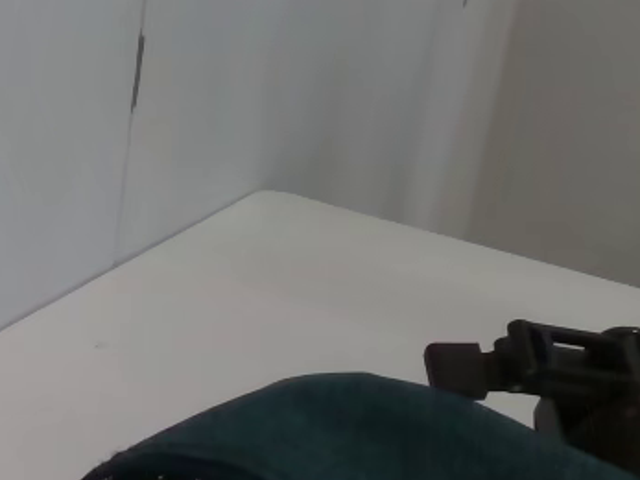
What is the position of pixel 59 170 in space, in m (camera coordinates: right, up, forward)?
(-0.136, 0.036, 0.580)

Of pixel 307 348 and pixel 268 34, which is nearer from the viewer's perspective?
pixel 307 348

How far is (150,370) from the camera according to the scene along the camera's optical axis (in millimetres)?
563

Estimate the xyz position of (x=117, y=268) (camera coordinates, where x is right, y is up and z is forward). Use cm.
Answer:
(-12.3, -1.8, 67.7)

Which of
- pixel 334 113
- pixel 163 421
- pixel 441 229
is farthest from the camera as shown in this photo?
pixel 441 229

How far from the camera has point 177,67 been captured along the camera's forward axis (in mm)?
671

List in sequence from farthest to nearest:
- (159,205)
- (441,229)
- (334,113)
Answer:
(441,229) > (334,113) > (159,205)

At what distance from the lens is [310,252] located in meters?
0.77

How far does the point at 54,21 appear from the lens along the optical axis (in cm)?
53.2

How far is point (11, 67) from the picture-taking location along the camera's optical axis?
20.10 inches

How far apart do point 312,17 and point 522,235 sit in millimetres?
915

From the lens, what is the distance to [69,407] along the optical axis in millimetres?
515

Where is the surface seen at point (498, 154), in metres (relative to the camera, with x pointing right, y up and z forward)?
(0.262, 0.127, 1.684)

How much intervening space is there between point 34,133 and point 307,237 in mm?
290

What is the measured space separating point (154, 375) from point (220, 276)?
148 millimetres

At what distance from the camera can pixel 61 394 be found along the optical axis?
0.52 meters

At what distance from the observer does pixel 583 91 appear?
1613 millimetres

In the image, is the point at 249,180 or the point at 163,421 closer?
the point at 163,421

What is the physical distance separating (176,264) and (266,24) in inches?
7.53

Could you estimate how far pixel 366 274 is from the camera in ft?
2.47

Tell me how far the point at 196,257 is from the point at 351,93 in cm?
33.7

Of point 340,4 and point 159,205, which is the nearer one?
point 159,205

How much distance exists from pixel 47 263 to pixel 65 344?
49 mm
